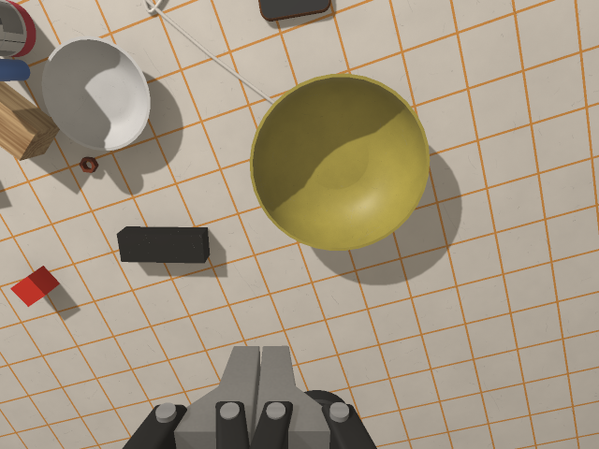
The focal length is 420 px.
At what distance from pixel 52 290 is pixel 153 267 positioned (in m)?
0.139

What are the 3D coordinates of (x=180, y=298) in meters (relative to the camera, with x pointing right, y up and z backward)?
(-0.151, -0.094, -0.527)

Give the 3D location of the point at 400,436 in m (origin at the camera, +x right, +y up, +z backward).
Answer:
(0.141, -0.297, -0.584)

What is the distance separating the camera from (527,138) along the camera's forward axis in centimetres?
44.0

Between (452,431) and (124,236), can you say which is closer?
(124,236)

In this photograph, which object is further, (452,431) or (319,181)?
(452,431)

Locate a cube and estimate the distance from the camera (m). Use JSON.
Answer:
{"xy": [36, 286], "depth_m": 0.496}

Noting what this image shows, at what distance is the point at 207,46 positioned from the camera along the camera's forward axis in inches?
16.73

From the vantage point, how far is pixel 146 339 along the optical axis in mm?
550

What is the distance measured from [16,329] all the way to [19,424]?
167 millimetres

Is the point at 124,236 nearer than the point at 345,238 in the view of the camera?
No

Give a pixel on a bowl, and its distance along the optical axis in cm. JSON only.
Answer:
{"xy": [339, 162], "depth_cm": 45.4}

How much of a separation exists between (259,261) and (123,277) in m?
0.174

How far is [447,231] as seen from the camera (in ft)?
1.572

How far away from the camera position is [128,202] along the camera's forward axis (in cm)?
48.6

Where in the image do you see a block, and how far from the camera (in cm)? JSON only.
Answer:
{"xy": [164, 244], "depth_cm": 47.5}

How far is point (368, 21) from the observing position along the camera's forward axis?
41.0 cm

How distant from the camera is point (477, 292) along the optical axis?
50.3cm

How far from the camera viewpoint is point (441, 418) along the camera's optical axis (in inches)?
22.45

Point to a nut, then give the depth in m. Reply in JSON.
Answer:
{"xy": [86, 167], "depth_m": 0.470}
